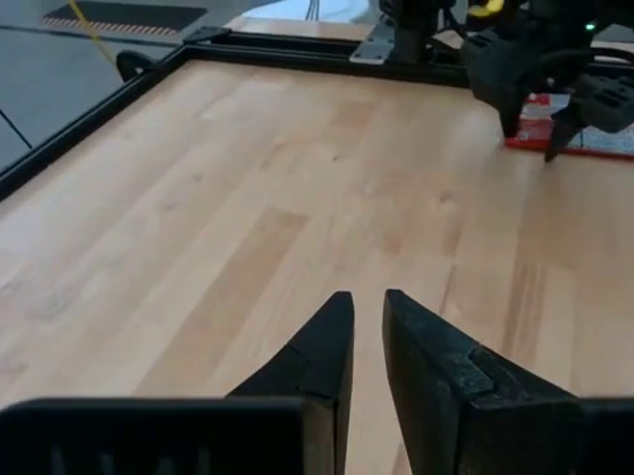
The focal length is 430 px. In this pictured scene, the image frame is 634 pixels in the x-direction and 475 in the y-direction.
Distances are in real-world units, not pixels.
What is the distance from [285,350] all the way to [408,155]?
1.413 feet

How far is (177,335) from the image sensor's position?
1.125ft

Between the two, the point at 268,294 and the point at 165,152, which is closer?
the point at 268,294

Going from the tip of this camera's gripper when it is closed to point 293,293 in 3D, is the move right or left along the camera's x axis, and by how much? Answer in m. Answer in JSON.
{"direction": "left", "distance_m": 0.032}

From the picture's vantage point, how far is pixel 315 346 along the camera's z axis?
2.93 inches

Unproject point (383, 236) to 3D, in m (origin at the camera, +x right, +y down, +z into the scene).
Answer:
(0.062, 0.000, 0.394)

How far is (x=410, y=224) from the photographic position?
0.399 meters

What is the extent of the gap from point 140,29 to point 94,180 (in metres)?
3.452

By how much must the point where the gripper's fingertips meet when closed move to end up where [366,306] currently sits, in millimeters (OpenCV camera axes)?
(27, 35, 233)

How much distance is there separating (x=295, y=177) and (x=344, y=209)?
0.250 feet

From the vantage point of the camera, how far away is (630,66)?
20.02 inches

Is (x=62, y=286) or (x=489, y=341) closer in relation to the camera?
(x=489, y=341)

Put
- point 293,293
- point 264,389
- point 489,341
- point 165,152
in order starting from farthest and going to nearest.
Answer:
1. point 165,152
2. point 293,293
3. point 489,341
4. point 264,389

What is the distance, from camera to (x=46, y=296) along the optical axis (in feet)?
1.274

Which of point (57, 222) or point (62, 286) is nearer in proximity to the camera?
point (62, 286)

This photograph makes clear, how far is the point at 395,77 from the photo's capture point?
596 mm

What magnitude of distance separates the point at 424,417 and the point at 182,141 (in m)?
0.529

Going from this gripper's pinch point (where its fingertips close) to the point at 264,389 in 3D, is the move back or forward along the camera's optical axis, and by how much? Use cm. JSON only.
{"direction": "back", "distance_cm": 4.8}

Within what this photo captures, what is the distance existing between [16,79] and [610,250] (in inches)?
142.27

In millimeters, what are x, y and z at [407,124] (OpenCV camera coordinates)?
(110, -137, 519)

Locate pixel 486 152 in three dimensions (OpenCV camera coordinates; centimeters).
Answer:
(18.7, -9.4, 46.5)

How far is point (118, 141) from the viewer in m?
0.563

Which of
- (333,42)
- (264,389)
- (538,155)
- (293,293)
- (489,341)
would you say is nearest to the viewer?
(264,389)

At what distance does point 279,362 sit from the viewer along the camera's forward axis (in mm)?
69

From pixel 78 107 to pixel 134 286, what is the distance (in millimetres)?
2652

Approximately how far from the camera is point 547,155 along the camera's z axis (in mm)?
440

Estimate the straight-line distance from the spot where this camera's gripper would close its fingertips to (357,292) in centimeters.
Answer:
24.6
